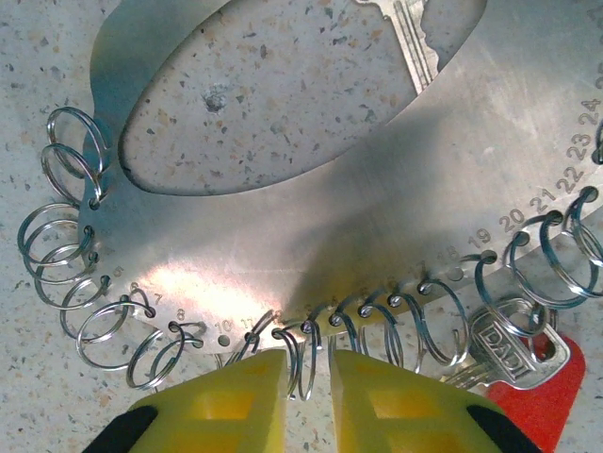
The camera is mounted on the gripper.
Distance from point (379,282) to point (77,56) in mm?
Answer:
120 mm
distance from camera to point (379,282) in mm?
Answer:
112 mm
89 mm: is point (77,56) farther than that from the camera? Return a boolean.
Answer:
true
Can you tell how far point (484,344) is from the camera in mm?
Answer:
108 mm
